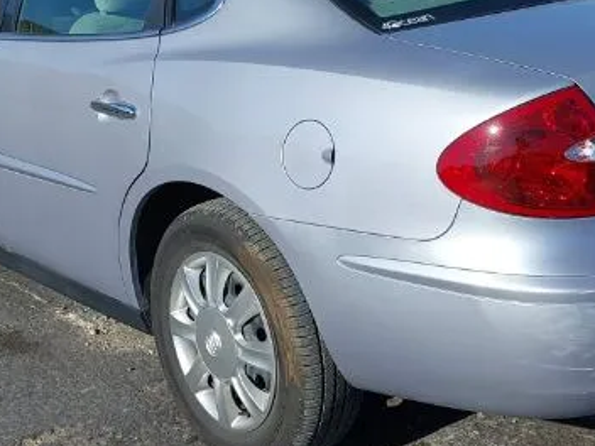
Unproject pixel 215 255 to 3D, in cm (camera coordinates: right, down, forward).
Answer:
(-21, 8, 306)

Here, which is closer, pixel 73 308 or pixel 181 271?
pixel 181 271

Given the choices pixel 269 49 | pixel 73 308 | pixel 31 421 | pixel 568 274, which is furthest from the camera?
pixel 73 308

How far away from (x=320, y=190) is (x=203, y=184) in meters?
0.41

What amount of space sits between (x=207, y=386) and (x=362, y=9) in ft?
3.69

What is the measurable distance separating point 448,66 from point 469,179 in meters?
0.29

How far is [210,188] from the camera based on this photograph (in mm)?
2997

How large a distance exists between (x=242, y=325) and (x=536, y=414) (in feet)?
2.70

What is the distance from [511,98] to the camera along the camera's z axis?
248 cm

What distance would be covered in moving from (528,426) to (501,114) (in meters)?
1.23

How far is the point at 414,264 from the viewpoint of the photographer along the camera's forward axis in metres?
2.57

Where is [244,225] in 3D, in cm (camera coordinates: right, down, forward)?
(-13, 1, 291)

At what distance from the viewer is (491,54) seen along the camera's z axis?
8.65 feet

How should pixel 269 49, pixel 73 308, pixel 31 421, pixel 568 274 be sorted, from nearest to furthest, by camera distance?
pixel 568 274 < pixel 269 49 < pixel 31 421 < pixel 73 308

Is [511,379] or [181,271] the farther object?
[181,271]

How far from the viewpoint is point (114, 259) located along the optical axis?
3.45m

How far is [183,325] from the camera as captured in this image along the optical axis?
3.26m

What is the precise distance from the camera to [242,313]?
3048mm

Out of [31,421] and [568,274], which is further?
[31,421]

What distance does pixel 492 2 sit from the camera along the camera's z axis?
306 cm

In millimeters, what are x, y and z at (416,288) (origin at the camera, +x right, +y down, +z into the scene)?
(266, 144, 2586)

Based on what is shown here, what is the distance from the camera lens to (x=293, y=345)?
2.88 meters

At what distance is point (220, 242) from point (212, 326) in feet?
0.97
